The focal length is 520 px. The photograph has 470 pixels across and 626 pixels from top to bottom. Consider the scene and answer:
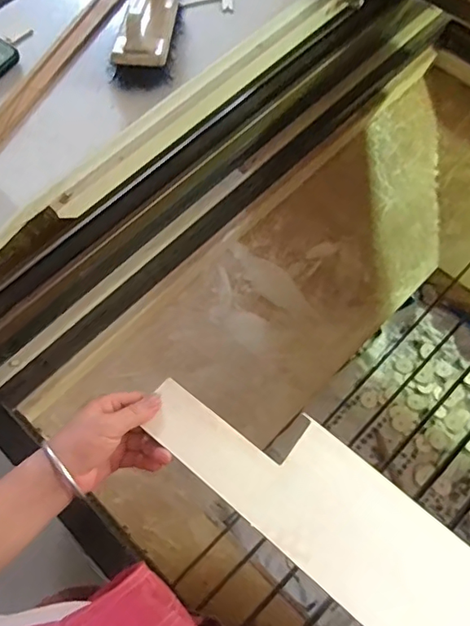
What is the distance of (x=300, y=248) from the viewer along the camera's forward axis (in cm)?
98.1

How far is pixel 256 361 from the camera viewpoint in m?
0.934

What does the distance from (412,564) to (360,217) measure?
677mm

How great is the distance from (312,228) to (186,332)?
0.314 meters

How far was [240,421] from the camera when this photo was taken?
35.35 inches

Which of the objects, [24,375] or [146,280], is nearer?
[24,375]

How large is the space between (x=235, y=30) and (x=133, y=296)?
1.283ft

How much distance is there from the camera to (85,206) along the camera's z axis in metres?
0.572

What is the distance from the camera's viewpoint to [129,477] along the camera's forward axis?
81.1 centimetres

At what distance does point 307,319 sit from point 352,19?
0.507 meters

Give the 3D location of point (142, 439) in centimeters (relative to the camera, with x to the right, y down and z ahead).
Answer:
(-10.1, 13.8, 55.0)

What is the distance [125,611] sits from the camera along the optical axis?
1.006ft

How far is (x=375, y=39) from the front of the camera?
96.9 cm

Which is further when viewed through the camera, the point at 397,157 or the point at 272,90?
the point at 397,157

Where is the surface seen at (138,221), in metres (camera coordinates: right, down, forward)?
(-0.142, -0.134, 0.754)

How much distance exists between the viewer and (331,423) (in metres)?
1.035

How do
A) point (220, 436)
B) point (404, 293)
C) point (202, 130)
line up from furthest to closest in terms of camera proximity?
1. point (404, 293)
2. point (202, 130)
3. point (220, 436)

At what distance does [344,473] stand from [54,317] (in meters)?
0.455

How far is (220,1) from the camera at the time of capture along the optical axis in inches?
25.11

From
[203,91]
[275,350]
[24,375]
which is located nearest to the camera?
[203,91]

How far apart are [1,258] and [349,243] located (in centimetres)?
63.3

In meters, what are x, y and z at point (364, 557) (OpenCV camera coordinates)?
(0.127, 0.242, 0.517)

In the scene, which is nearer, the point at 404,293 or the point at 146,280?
the point at 146,280
